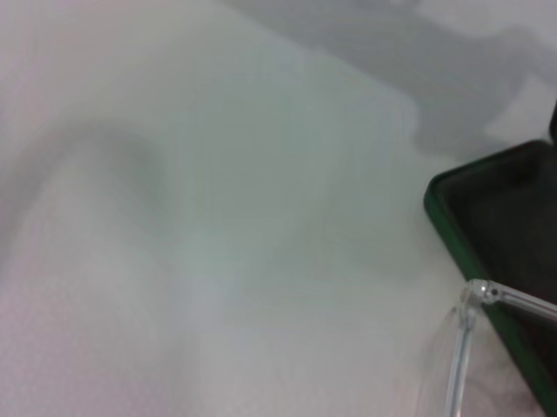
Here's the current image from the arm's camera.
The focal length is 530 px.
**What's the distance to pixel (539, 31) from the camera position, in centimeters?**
28.5cm

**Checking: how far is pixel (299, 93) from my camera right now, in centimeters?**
26.8cm

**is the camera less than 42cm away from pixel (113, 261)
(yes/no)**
Yes

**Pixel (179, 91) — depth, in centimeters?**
27.0cm

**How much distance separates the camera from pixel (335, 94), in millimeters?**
268mm

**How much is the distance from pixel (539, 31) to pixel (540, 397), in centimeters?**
19.3cm

